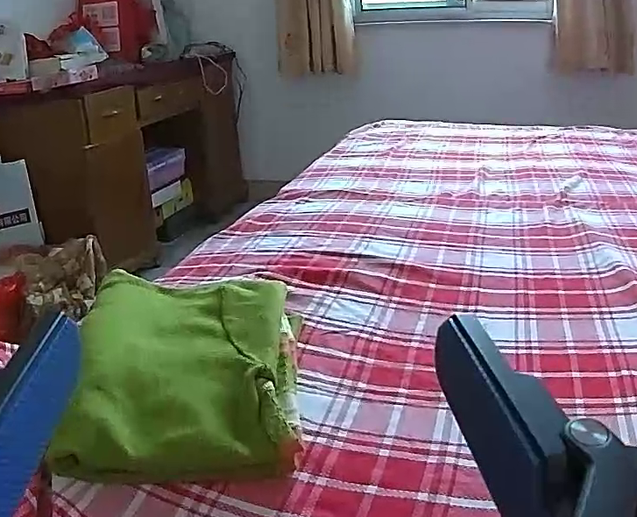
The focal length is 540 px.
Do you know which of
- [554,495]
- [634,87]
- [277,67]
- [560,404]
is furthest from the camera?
[277,67]

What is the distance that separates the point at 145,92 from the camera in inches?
73.96

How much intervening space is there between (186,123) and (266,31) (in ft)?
1.967

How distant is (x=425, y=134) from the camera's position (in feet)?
4.722

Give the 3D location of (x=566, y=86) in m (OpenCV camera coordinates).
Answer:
(1.089, -0.693, 2.073)

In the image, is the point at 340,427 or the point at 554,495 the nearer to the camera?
the point at 554,495

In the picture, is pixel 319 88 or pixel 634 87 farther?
pixel 319 88

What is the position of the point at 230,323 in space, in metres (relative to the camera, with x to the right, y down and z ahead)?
(-0.084, 0.064, 0.520)

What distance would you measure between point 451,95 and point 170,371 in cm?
210.8

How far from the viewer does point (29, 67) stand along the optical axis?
5.532 feet

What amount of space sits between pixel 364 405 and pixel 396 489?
0.103 meters

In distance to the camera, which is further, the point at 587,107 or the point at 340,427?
the point at 587,107

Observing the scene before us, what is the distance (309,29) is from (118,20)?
2.789 feet

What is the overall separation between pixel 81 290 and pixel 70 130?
533 mm

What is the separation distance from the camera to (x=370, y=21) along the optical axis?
224.5 cm

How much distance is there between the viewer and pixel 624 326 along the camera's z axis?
1.729 feet

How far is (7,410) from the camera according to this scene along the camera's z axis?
83 millimetres

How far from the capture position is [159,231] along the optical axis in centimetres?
217.7

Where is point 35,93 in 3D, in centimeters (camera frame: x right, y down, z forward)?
(-95.6, -54.1, 158.8)

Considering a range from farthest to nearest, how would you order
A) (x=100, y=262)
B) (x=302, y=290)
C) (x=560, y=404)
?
(x=100, y=262), (x=302, y=290), (x=560, y=404)

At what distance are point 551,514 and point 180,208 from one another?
2322 mm

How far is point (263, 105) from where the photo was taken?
254.4 centimetres

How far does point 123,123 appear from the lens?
1764mm
